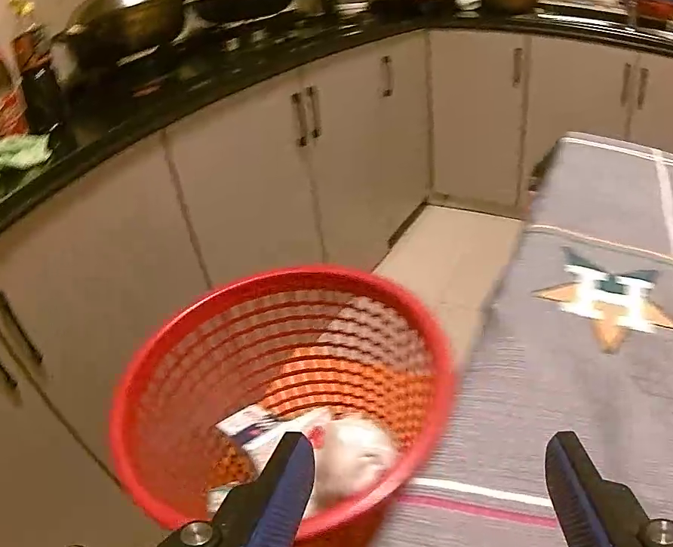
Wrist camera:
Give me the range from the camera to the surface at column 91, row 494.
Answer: 0.7 m.
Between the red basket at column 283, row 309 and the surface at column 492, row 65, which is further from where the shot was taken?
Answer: The surface at column 492, row 65.
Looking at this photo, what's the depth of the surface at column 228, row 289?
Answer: 0.3 m.
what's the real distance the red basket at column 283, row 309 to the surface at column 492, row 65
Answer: 1.4 m.
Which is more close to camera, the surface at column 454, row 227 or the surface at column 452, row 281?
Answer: The surface at column 452, row 281.
